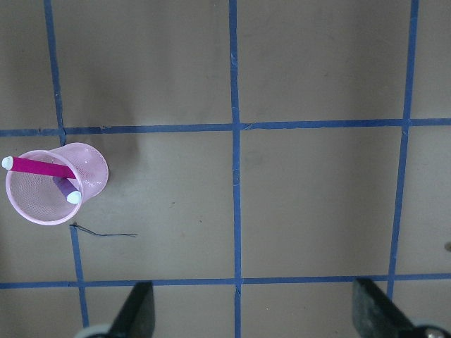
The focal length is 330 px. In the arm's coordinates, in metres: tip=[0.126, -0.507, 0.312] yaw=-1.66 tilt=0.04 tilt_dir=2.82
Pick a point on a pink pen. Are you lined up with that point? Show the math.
Pink pen: at (21, 165)
Where the gripper would land: (237, 177)
Error right in the image ~ -0.238 m
Error up in the image ~ 0.038 m
Image right, in the arm's axes = (cos(yaw), sin(yaw)) = (cos(-1.66), sin(-1.66)) = (-0.089, -0.996)
Image up, in the arm's axes = (-sin(yaw), cos(yaw)) = (0.996, -0.089)
Move = error right * image right + error up * image up = -0.238 * (-0.089, -0.996) + 0.038 * (0.996, -0.089) = (0.059, 0.234) m
Goal = tip + move = (0.126, -0.507) + (0.059, 0.234) = (0.185, -0.273) m
Distance to move = sqrt(0.059**2 + 0.234**2) = 0.241 m
Lined up (within 0.02 m)? 0.241 >= 0.02, so no
